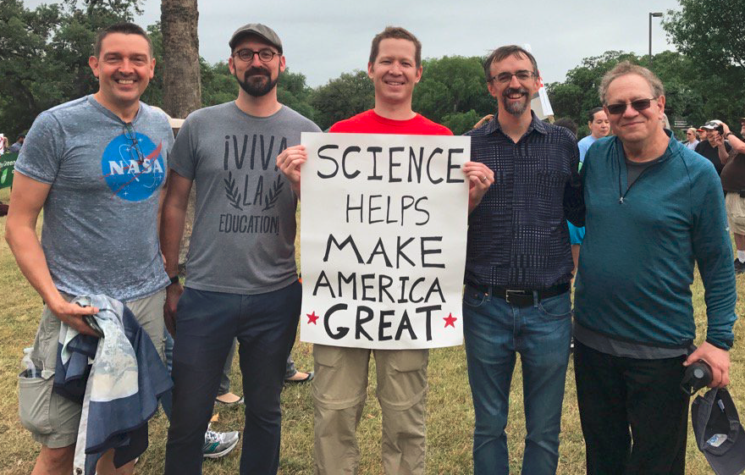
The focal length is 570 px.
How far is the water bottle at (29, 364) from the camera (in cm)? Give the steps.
Edges: (25, 347), (30, 378)
Real size ~ 14.1 cm
Apparent size = sqrt((30 - 25)**2 + (378 - 347)**2) = 31 px
Distance = focal length * real size / apparent size = 570 * 14.1 / 31 = 259.3 cm
